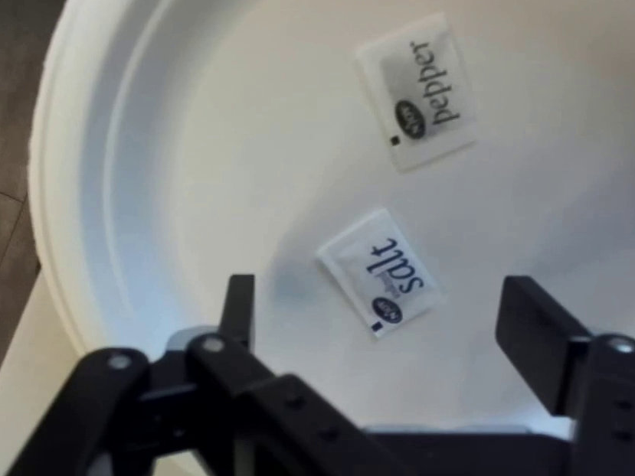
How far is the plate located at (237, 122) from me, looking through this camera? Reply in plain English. Looks like 16.2 centimeters.
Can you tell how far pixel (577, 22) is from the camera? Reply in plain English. About 16.4 centimeters.
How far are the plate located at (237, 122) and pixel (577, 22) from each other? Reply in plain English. Looks like 9.9 centimeters.
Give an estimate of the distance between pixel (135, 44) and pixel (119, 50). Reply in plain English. Around 0.5 centimeters, point to point.
